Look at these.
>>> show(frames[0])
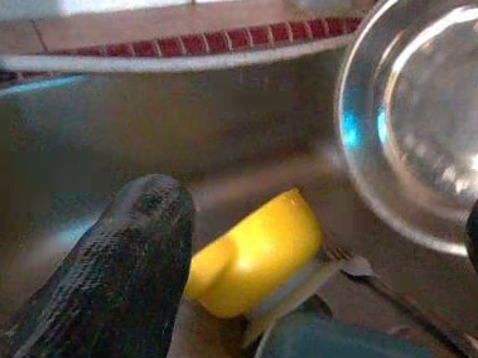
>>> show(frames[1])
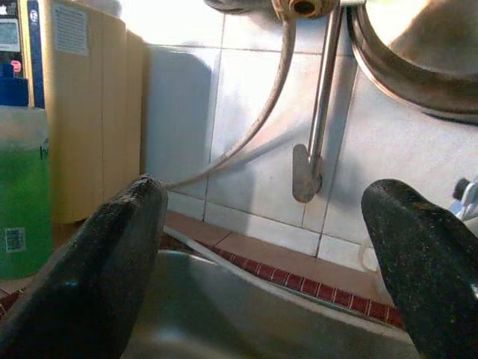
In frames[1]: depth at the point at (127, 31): 41.5 centimeters
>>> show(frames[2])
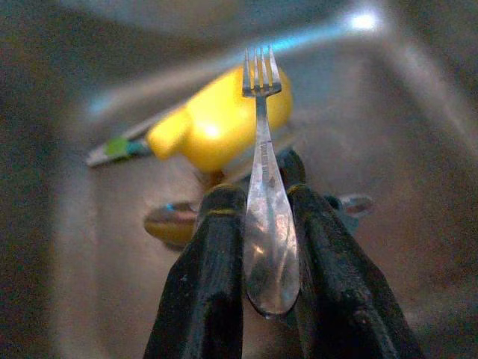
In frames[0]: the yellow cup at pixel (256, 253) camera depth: 32.4 centimeters
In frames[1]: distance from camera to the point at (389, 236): 8.7 centimeters
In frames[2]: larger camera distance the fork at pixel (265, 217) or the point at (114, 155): the point at (114, 155)
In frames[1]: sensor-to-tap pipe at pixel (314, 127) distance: 37.1 centimeters
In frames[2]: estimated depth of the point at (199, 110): 19.9 centimeters
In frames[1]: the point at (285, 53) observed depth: 28.4 centimeters
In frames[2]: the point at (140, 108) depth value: 31.1 centimeters
